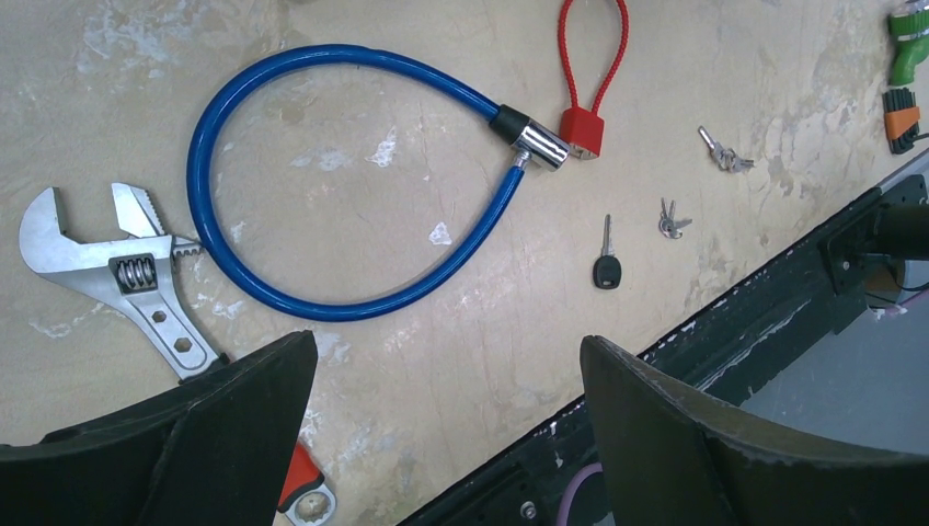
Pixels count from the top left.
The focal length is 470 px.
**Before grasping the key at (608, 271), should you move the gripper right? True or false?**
true

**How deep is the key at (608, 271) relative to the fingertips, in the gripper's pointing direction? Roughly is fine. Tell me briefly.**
The approach depth from the fingertips to the key at (608, 271) is about 18cm.

